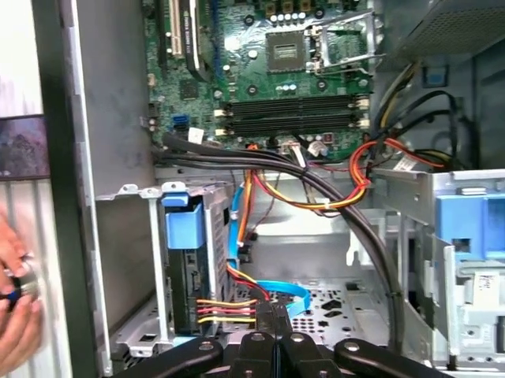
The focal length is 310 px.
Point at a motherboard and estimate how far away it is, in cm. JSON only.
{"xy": [267, 74], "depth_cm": 34.0}
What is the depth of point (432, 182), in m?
0.195
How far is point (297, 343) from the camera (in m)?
0.111
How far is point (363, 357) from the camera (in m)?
0.103
